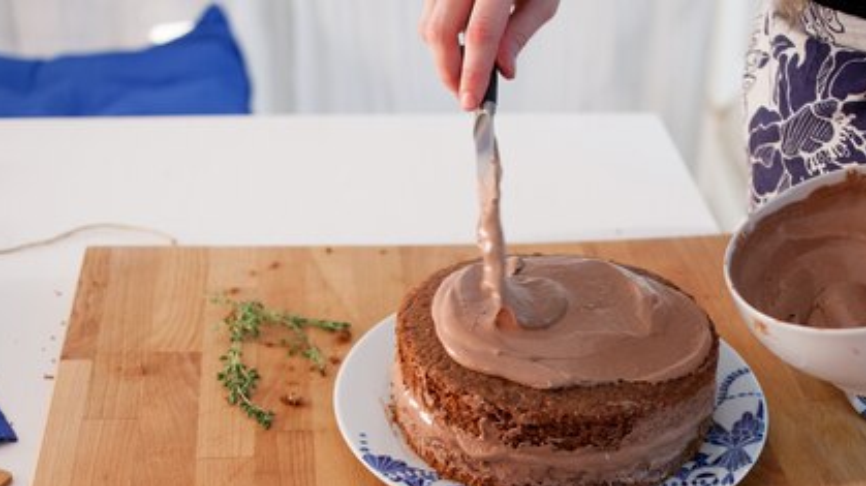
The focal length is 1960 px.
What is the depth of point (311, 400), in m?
1.291
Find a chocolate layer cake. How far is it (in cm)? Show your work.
Pixel: (544, 420)
Edge pixels: (395, 396), (697, 441)
Apparent size = sqrt((697 - 395)^2 + (441 - 396)^2) = 305 px
Physical size ≈ 18.6 cm
Depth = focal length * physical size / apparent size = 1960 * 18.6 / 305 = 119.5 cm
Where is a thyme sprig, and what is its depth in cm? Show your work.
Pixel: (251, 331)
Edge pixels: (226, 387), (302, 315)
Apparent size = sqrt((302 - 226)^2 + (387 - 315)^2) = 105 px
Physical size ≈ 7.2 cm
Depth = focal length * physical size / apparent size = 1960 * 7.2 / 105 = 134.4 cm
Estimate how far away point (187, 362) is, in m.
1.311
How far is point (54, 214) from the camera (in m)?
1.496
